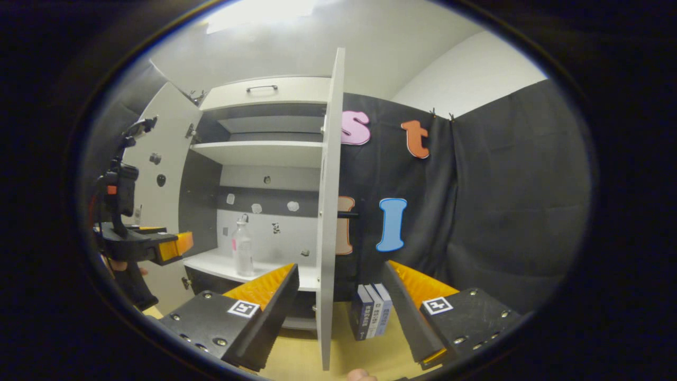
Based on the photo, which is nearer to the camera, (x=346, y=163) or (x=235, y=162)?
(x=235, y=162)

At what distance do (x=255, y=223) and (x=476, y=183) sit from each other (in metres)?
1.15

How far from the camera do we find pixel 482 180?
0.68 metres

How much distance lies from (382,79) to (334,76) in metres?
1.70

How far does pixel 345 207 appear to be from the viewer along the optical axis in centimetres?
78.0

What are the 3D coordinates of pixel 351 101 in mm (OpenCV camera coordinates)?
(71, -592, 818)

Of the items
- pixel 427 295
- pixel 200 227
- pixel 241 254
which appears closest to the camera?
pixel 427 295

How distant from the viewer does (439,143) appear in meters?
0.89

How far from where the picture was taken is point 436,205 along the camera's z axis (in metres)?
0.83

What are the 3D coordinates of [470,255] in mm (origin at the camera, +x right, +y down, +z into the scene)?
(705, 371, 657)

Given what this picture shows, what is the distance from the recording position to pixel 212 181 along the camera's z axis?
1.985 feet

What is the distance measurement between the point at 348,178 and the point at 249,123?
529 mm

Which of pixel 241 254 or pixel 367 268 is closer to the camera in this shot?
pixel 241 254

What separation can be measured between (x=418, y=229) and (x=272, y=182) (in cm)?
77.9

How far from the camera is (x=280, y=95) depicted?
44.9cm

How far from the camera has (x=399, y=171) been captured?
83.4 centimetres

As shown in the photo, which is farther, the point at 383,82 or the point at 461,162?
the point at 383,82

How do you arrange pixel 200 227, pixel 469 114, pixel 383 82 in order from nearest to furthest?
pixel 200 227
pixel 469 114
pixel 383 82

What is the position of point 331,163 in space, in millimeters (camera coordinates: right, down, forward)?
(-9, -39, 188)

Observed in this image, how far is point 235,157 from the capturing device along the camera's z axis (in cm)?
56.2

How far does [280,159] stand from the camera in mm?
594

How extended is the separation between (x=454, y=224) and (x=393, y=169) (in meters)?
0.53

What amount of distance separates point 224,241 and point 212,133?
1.789 feet
